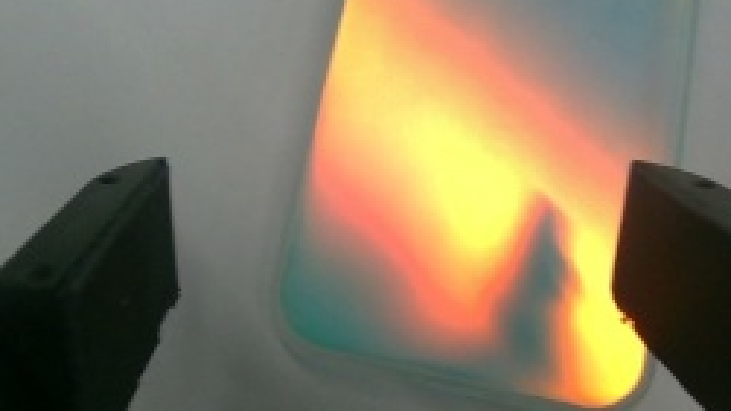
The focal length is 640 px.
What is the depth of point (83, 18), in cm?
14.5
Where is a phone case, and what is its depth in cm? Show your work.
Position in the image: (493, 97)
Edge pixels: (328, 72), (683, 125)
Apparent span = √((683 − 328)² + (125 − 72)²) = 359 px
Physical span ≈ 7.7 cm
Distance = focal length × physical span ÷ apparent span = 640 × 7.7 ÷ 359 = 13.7 cm
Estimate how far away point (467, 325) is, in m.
0.13
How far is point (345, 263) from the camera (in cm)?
13.1
